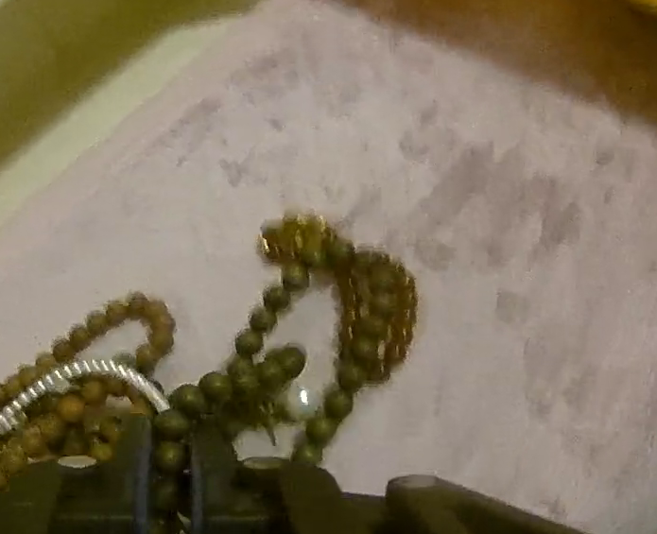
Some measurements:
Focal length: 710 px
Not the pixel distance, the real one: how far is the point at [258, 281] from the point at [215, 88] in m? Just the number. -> 0.113
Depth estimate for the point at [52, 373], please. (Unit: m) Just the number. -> 0.204
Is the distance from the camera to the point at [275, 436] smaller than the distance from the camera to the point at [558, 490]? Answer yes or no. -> no
